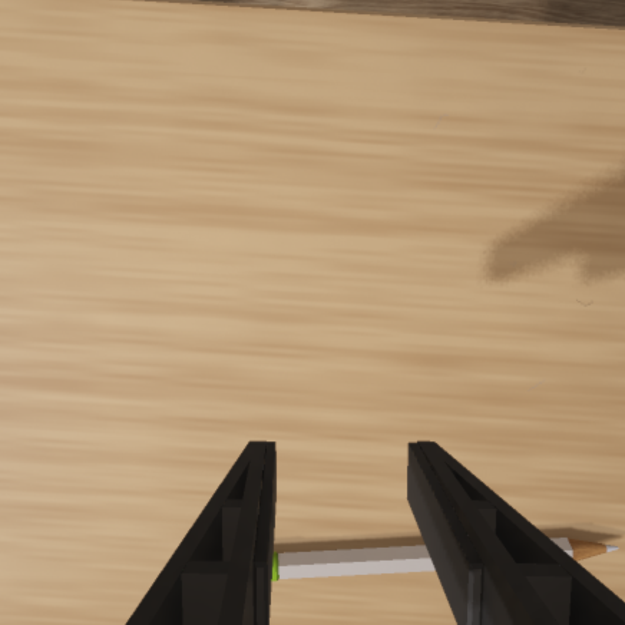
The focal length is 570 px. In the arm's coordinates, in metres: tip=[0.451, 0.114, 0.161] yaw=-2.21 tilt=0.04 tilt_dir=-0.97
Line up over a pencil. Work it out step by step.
Pencil: at (390, 559)
Spot straight below the gripper: (314, 357)
Gap right in the picture ~ 0.030 m
Gap up in the picture ~ -0.077 m
Picture right, in the arm's axes = (cos(yaw), sin(yaw)) = (cos(-2.21), sin(-2.21)) = (-0.597, -0.803)
Picture up, in the arm's axes = (-sin(yaw), cos(yaw)) = (0.803, -0.597)
Move = gap right * picture right + gap up * picture up = 0.030 * (-0.597, -0.803) + (-0.077) * (0.803, -0.597) = (-0.080, 0.022) m
New position = tip + move = (0.451, 0.114) + (-0.080, 0.022) = (0.371, 0.136) m
Distance to move = sqrt((-0.080)**2 + 0.022**2) = 0.083 m
Lined up before the move (within 0.02 m)? 0.083 >= 0.02, so no
